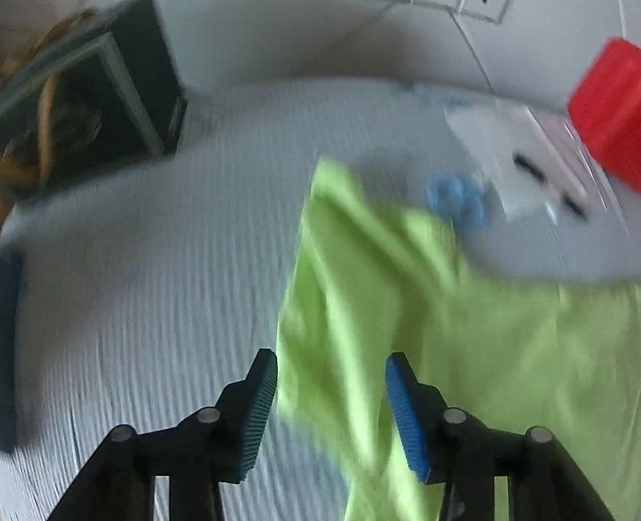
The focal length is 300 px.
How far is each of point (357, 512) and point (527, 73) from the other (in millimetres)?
700

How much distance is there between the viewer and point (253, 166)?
28.6 centimetres

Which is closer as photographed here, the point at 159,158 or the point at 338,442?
the point at 338,442

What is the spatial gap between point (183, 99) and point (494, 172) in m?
0.389

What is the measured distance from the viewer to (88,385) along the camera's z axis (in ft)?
0.631

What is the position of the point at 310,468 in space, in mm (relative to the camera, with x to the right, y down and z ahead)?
(-8, 153, 183)

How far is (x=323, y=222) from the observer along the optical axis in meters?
0.243

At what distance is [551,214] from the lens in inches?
11.37

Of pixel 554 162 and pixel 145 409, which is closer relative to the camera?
pixel 145 409

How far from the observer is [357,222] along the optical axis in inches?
9.81

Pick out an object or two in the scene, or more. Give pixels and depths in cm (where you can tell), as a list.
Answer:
- red plastic basket (638,116)
- lime-green garment (501,323): 23.2 cm
- dark box (83,101)
- pale ribbed bed cover (142,303): 22.6 cm

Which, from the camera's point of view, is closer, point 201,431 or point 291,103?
point 201,431

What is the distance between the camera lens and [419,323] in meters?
0.225

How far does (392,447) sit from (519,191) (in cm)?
30.7

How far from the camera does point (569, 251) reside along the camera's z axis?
0.273 meters

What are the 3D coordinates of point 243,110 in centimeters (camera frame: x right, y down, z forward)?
(-9.2, -18.1, 32.1)

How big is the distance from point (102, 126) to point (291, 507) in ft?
1.228

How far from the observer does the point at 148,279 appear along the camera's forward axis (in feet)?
0.771
